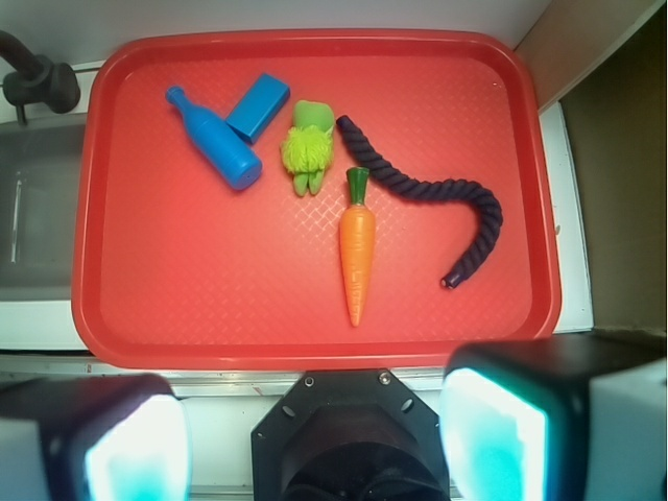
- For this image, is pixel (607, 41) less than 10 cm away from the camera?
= No.
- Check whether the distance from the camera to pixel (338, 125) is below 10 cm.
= No.
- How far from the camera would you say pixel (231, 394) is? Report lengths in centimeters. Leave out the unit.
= 28.1
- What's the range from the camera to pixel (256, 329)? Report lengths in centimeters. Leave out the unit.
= 28.6
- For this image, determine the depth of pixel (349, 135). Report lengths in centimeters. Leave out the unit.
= 29.5
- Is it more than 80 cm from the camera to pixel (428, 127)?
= No.
